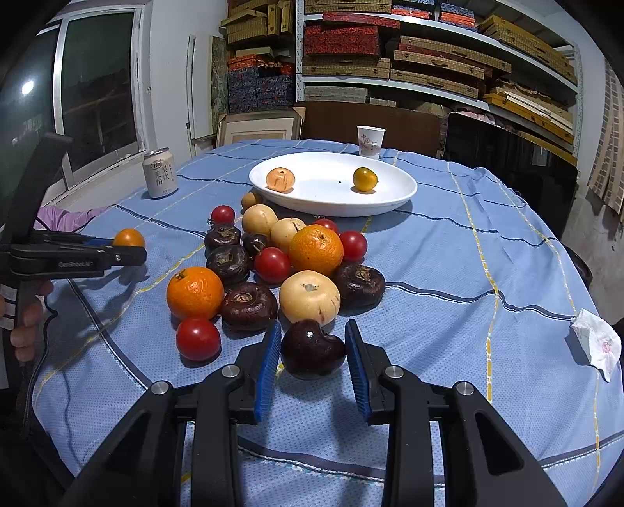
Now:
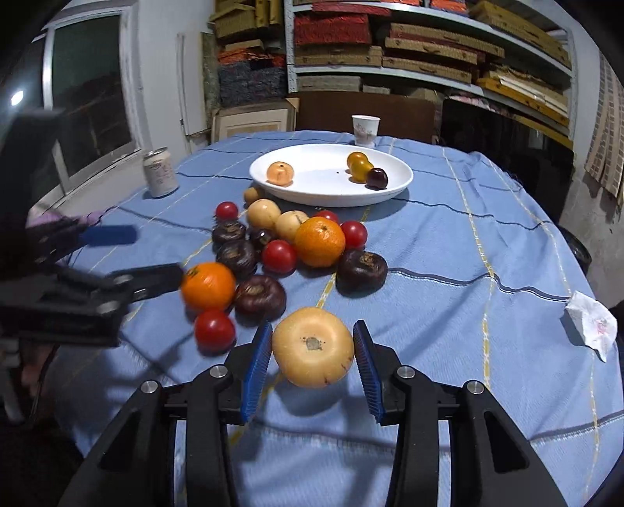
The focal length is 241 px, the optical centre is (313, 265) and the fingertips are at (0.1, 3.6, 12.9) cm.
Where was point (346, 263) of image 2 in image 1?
[340, 277]
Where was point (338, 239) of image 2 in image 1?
[336, 249]
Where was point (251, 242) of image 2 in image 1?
[245, 248]
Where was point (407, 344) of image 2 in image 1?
[405, 363]
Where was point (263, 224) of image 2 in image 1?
[259, 229]
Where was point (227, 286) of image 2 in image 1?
[215, 292]
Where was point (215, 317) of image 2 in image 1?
[199, 325]
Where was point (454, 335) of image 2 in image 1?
[456, 354]
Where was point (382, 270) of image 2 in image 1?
[380, 286]
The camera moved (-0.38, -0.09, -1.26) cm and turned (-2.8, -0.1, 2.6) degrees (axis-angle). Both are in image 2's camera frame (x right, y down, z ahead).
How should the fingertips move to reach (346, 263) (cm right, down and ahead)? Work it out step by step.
In image 1: (340, 277)
Lens distortion: small
Corrected for the turn = (340, 277) rotated by (2.8, 0.1, -2.6) degrees = (341, 264)
Shift in x = 341 - 346 = -5 px, too small to triangulate
Depth by eye ≈ 20.1 cm
Right of the camera = (x - centre x) · depth / focal length = (346 - 313) · 20.1 / 241 = 2.8 cm
Down from the camera = (y - centre y) · depth / focal length = (263 - 265) · 20.1 / 241 = -0.2 cm
Offset = (right, down, depth) - fingertips = (2.8, -0.2, 20.1) - (0.1, 3.6, 12.9) = (2.7, -3.8, 7.2) cm
If I closed now, would that point be between the fingertips? no
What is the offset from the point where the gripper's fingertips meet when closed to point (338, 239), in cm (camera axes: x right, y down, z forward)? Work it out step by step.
In image 1: (336, 249)
Lens distortion: small
Corrected for the turn = (336, 249) rotated by (2.8, 0.1, -2.6) degrees = (336, 236)
Shift in y = 236 - 239 = -3 px, too small to triangulate
Depth by eye ≈ 20.7 cm
Right of the camera = (x - centre x) · depth / focal length = (338 - 313) · 20.7 / 241 = 2.1 cm
Down from the camera = (y - centre y) · depth / focal length = (239 - 265) · 20.7 / 241 = -2.2 cm
Offset = (right, down, depth) - fingertips = (2.1, -2.2, 20.7) - (0.1, 3.6, 12.9) = (2.0, -5.8, 7.8) cm
If I closed now, would that point be between the fingertips? no
